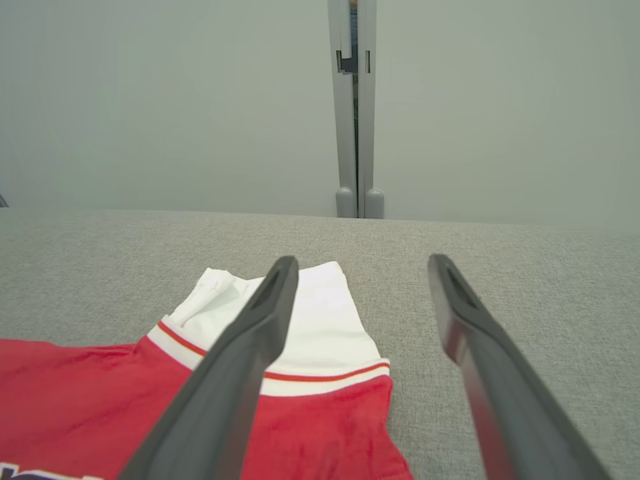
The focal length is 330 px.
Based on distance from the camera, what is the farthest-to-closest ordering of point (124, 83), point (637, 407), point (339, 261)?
1. point (124, 83)
2. point (339, 261)
3. point (637, 407)

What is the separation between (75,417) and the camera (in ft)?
0.632

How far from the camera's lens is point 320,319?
0.240 meters

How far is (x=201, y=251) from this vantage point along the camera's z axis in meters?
0.338

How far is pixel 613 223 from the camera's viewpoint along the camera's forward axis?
0.618m

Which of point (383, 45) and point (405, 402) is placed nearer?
point (405, 402)

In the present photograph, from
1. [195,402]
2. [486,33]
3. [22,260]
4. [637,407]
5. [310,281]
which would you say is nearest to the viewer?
[195,402]

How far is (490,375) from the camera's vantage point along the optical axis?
6.6 centimetres

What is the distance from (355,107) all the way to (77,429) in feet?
1.998

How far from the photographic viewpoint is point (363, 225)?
36.9cm

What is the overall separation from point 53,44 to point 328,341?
0.844 metres

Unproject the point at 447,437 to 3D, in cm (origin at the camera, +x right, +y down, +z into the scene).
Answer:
(6.9, 10.8, 17.2)

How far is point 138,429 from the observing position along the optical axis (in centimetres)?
18.5

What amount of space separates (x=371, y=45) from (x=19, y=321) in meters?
0.588

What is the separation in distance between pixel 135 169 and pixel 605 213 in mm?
1044

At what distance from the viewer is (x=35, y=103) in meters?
0.763

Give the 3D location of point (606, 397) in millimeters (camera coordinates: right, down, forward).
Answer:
(173, 96, 179)

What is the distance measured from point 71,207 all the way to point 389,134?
0.856 m

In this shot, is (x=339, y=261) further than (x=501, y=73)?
No

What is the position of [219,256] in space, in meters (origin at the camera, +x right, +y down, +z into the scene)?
(-0.095, 0.016, 0.326)

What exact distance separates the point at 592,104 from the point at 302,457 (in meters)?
0.687

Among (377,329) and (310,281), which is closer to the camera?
(377,329)

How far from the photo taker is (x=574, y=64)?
19.38 inches
